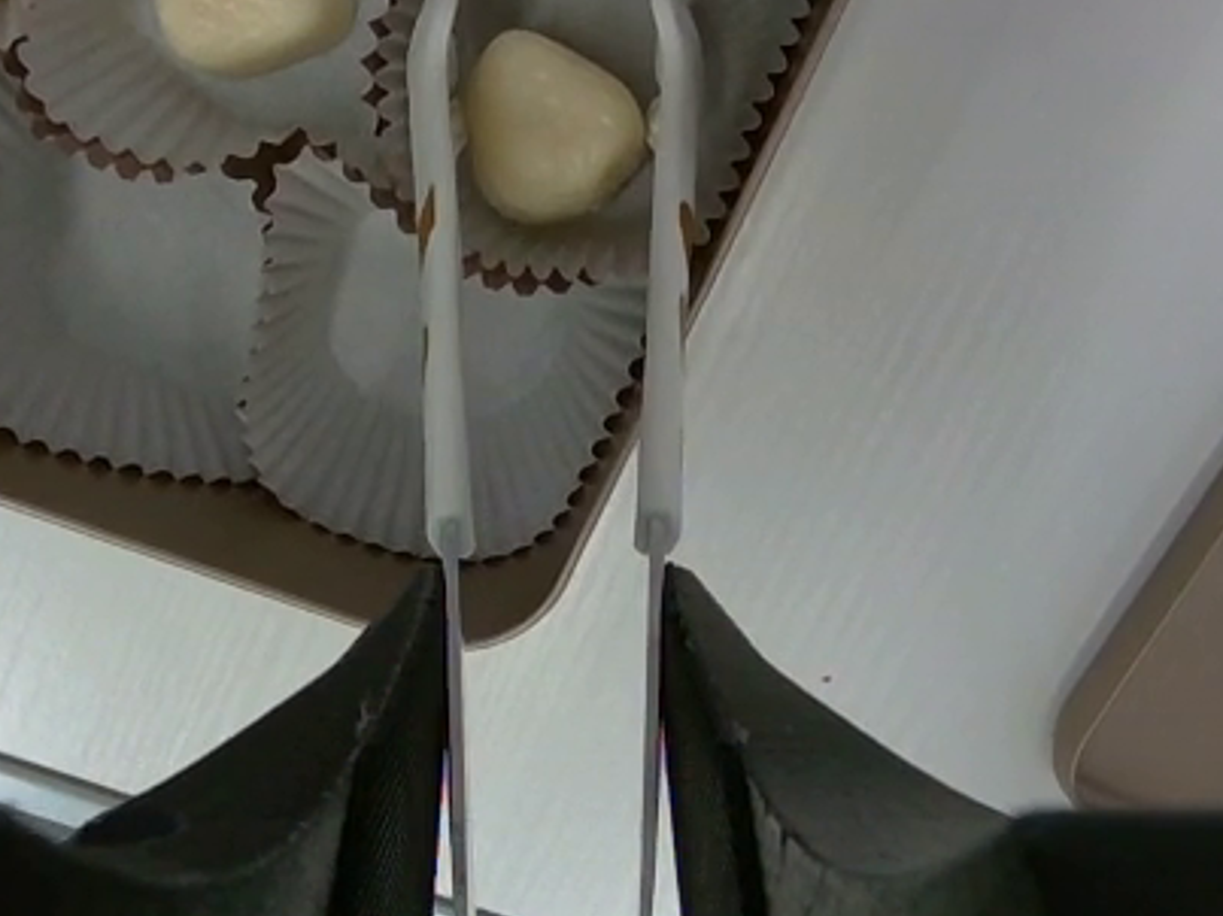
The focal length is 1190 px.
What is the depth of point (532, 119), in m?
0.20
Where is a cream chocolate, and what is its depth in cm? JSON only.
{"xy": [550, 128], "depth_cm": 19.8}
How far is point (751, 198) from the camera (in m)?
0.19
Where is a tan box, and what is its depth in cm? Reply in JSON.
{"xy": [213, 529], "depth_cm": 20.8}
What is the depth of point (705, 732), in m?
0.10
